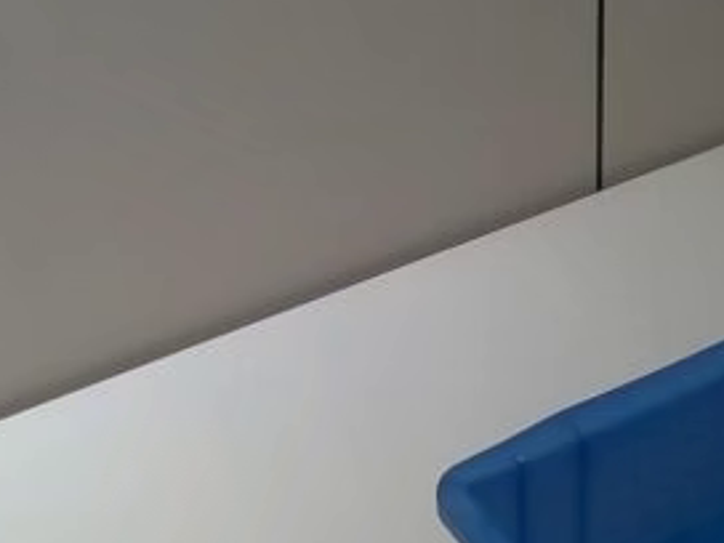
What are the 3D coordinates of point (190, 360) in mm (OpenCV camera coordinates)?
(-81, 43, 504)

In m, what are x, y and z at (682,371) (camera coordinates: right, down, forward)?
(0.109, 0.034, 0.348)

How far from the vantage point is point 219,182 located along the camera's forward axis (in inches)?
19.65

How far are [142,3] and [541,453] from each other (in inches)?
9.97

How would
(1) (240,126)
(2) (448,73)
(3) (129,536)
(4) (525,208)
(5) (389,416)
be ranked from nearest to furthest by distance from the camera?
1. (3) (129,536)
2. (5) (389,416)
3. (1) (240,126)
4. (2) (448,73)
5. (4) (525,208)

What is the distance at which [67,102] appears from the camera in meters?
0.449

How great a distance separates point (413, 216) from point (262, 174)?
9.4 cm

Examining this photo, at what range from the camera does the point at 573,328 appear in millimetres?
498

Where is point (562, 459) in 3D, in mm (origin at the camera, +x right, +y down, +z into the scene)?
(64, 60, 328)

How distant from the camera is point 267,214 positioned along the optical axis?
51.8 centimetres

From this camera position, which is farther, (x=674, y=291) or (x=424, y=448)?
(x=674, y=291)

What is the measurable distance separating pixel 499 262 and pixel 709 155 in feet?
0.559

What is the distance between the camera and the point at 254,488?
427 millimetres

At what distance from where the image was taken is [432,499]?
0.412m

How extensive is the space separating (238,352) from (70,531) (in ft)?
0.404

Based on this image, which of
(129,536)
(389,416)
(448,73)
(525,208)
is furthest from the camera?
(525,208)

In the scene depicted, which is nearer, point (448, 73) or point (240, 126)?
point (240, 126)

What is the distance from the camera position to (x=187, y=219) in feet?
1.635

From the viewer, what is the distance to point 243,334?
1.698ft

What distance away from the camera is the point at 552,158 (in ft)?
1.937

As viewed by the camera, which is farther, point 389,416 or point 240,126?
point 240,126

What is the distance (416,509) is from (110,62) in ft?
0.733

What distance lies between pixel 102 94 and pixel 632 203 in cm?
29.9
